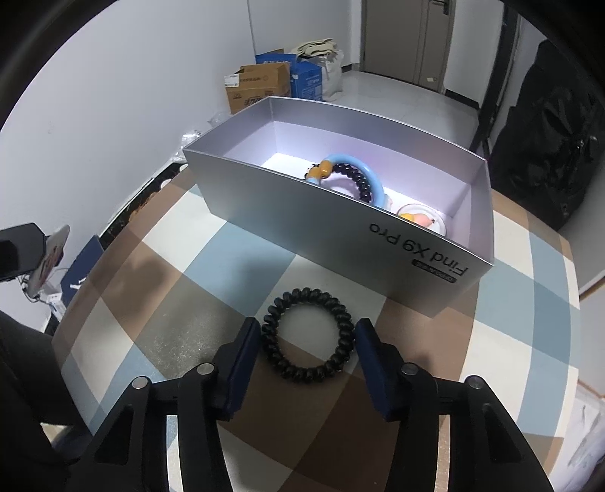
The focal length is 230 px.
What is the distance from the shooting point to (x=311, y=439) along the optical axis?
93 millimetres

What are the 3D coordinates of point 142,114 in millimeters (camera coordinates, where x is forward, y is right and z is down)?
(579, -635, -563)

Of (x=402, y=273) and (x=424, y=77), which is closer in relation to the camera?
(x=402, y=273)

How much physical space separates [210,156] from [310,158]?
0.351ft

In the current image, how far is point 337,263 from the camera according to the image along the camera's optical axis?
0.440 ft

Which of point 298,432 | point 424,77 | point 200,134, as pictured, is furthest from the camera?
point 424,77

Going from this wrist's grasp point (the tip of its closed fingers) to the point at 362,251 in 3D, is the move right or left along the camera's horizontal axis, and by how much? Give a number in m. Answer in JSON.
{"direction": "right", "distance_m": 0.025}

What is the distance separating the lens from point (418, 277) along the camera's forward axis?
10.4 cm

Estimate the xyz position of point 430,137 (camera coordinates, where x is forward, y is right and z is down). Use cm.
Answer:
(12.7, 8.3, -8.6)

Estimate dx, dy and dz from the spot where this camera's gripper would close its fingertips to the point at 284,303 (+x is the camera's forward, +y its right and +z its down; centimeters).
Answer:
(-0.1, -1.5, -1.4)

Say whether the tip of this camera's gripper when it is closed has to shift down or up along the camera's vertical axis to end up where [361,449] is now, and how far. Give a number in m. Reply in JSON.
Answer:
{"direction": "down", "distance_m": 0.059}

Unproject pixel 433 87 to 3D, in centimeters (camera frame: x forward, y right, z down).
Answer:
(149.4, 117.8, -165.3)

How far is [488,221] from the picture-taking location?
8.8 centimetres

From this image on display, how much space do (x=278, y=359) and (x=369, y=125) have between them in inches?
6.52

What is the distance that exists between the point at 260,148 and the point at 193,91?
93.9 centimetres

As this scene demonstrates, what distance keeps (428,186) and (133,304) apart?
0.786 feet

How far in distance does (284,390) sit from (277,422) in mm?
18

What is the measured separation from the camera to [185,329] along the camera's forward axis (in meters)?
0.125

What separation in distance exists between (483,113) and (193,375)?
2324mm

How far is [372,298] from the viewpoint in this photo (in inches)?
5.29

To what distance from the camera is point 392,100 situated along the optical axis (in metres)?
1.284

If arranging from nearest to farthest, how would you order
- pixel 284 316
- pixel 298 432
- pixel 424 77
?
pixel 298 432, pixel 284 316, pixel 424 77

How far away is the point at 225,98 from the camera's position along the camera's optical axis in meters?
0.868

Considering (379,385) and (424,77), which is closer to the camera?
(379,385)

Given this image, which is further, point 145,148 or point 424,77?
point 424,77

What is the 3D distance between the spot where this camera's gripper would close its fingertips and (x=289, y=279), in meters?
0.033

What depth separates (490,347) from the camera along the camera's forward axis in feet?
0.359
